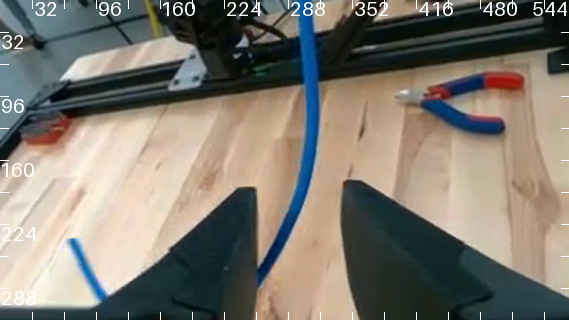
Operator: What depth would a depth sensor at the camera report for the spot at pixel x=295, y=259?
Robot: 412 millimetres
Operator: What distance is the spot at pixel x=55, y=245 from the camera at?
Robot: 533 millimetres
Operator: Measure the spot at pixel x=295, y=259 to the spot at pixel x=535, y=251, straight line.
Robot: 169 millimetres
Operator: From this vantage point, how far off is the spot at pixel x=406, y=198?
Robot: 413 millimetres
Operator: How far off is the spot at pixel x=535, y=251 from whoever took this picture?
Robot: 346 millimetres
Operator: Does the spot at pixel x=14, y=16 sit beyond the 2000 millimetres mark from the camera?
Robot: yes
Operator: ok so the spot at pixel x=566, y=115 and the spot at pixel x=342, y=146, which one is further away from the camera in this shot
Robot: the spot at pixel x=342, y=146
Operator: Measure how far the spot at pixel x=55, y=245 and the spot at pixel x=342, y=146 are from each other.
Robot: 320 millimetres
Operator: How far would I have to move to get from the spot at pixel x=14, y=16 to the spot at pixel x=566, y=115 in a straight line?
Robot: 3375 millimetres
